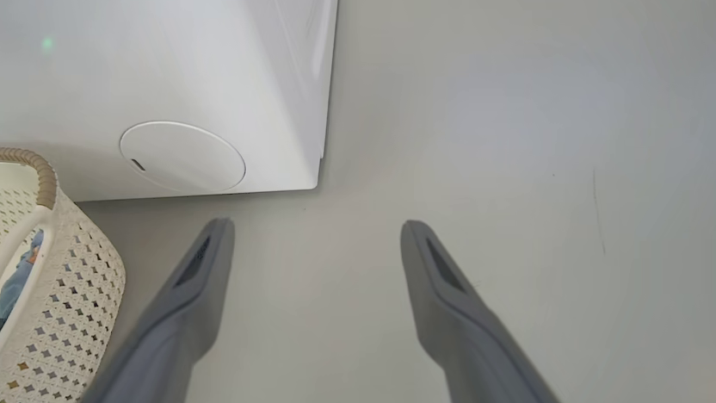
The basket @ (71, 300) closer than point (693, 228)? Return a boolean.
true
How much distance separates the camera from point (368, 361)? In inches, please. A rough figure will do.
~13in
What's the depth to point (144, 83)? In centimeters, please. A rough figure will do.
~26cm
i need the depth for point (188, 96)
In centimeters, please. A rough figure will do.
~28cm
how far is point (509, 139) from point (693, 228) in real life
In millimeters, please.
~151mm
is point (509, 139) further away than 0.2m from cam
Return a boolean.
true
